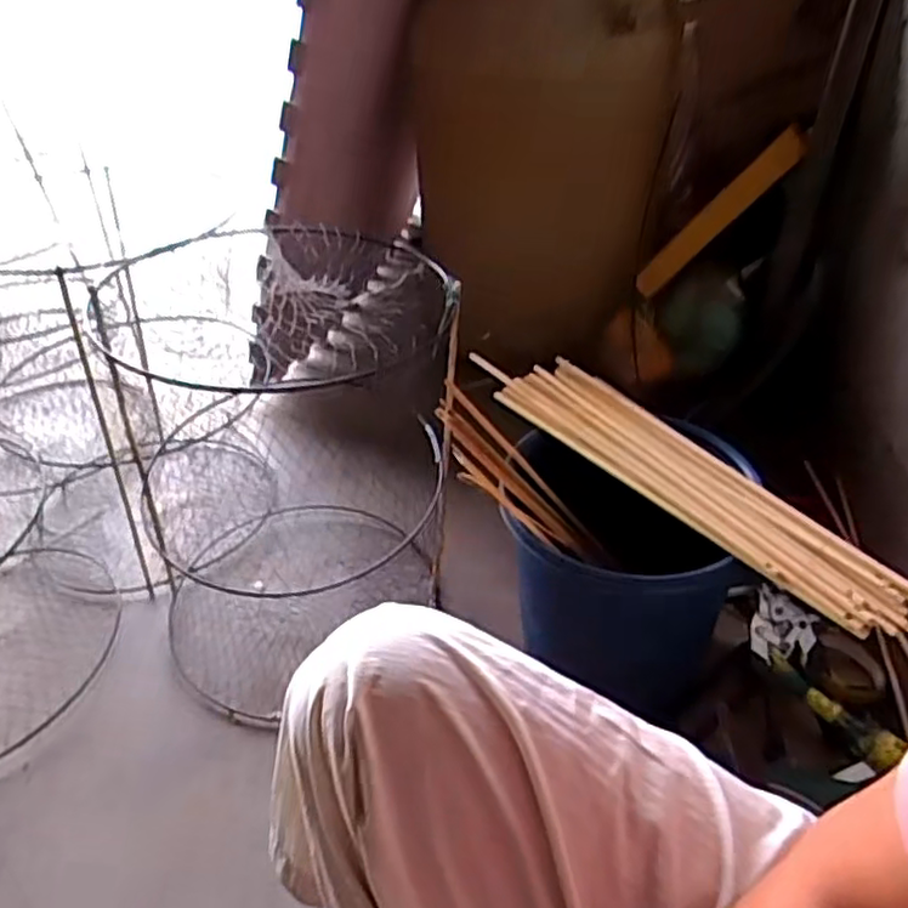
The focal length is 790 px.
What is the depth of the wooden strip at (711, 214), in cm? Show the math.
Endpoints: (638, 293), (804, 134)
Real size ≈ 33.4 cm
Size in pixels = √((804 − 638)² + (293 − 134)²) = 230 px
Depth = focal length × real size ÷ size in pixels = 790 × 33.4 ÷ 230 = 114.7 cm
